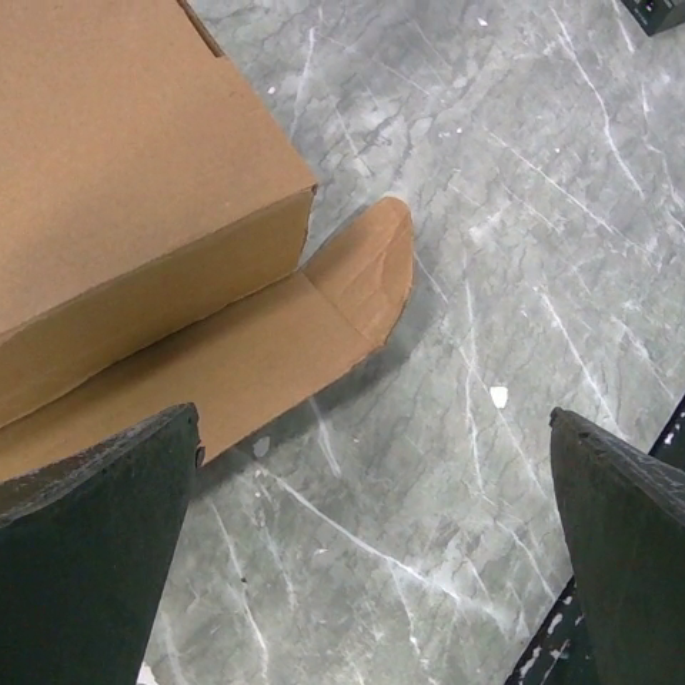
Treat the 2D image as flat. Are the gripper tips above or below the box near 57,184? below
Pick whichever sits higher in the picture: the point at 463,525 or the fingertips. the fingertips
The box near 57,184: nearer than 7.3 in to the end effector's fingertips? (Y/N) Y
